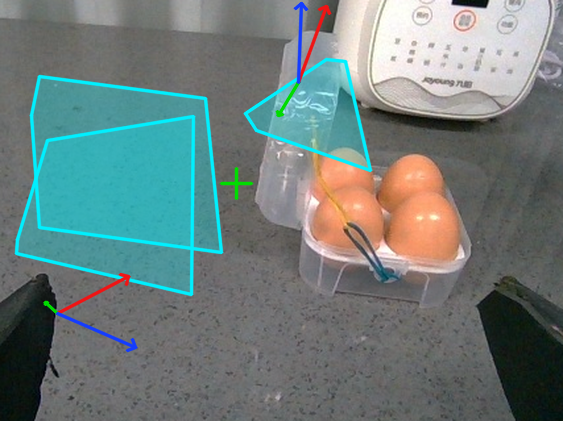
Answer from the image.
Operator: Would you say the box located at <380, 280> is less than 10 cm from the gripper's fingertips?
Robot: nope
